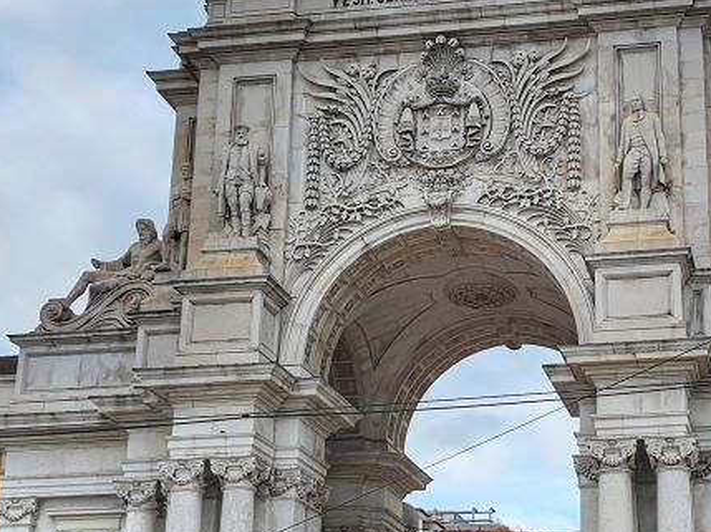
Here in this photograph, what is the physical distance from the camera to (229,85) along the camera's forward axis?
3788 cm

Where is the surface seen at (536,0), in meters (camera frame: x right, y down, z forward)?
(4.35, -6.37, 35.75)

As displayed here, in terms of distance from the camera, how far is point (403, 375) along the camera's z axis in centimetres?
4176

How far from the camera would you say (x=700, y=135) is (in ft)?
111

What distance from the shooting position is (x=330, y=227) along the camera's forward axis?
35.8m

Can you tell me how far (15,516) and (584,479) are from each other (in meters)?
14.6

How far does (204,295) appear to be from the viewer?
34807 mm

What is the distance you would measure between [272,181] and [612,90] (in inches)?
333

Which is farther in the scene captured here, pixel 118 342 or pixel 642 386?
pixel 118 342

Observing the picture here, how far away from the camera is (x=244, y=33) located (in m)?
37.8

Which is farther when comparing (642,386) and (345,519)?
(345,519)

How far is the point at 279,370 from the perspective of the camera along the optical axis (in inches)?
1334

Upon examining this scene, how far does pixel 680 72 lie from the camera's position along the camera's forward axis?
113 ft

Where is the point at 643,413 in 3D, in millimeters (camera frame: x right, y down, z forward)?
(6120, 3124, 30982)

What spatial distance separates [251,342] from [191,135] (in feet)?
28.9

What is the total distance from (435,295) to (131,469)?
9.44 meters

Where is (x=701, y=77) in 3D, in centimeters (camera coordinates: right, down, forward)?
(809, -443, 3434)

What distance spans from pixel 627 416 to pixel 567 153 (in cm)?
693

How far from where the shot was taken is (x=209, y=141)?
3759 centimetres

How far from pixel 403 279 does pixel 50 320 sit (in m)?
9.21
